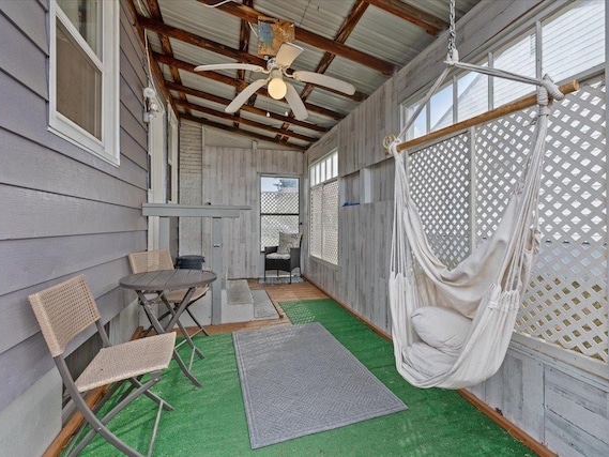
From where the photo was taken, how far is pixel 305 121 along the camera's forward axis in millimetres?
4788

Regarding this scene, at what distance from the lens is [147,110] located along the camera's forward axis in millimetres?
3218

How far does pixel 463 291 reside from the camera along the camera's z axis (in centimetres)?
163

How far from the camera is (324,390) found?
2.07 m

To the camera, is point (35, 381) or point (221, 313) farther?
point (221, 313)

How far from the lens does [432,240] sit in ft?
7.52

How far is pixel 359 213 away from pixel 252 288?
8.71 ft

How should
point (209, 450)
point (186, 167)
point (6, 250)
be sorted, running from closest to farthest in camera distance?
point (6, 250), point (209, 450), point (186, 167)

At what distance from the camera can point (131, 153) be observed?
276 cm

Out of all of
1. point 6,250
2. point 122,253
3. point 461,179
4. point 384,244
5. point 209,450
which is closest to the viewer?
point 6,250

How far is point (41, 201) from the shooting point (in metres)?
1.42

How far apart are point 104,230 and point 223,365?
4.54 feet

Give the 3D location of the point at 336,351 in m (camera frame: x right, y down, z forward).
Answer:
(0.30, 1.13, 2.68)

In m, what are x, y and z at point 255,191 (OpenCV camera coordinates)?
(-1.03, -0.80, 6.26)

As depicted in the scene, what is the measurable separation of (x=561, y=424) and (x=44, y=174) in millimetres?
2787

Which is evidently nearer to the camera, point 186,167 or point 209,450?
point 209,450

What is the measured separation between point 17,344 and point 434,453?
6.55 ft

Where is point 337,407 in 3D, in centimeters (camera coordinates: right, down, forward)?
(22, 115, 187)

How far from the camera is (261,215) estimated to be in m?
6.35

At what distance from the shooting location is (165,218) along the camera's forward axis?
11.0 ft

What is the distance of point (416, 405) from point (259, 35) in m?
2.91

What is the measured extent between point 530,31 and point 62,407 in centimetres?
342
